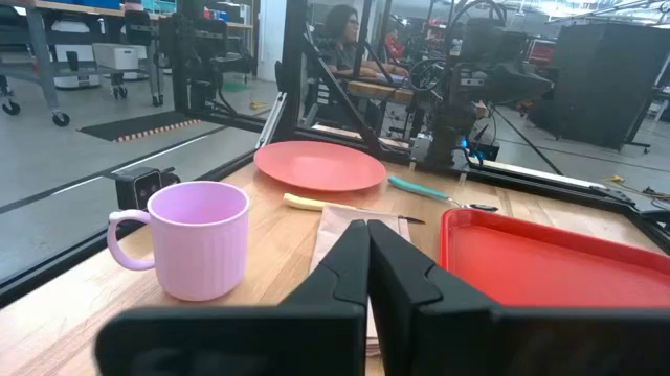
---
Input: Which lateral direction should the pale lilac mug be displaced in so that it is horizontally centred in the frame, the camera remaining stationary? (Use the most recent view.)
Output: right
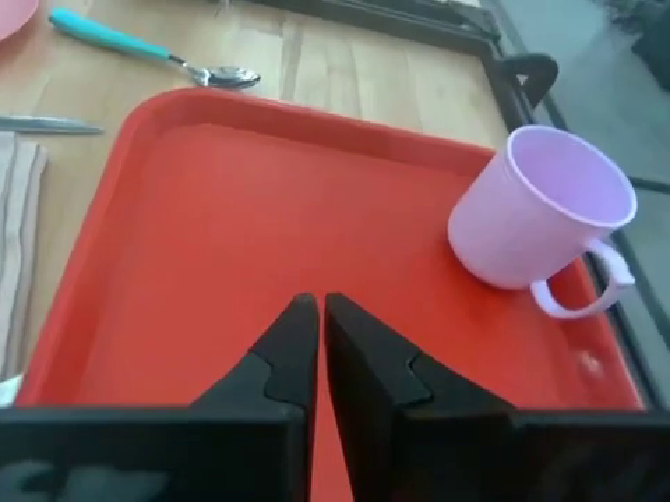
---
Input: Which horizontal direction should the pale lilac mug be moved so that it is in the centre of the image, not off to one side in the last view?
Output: left
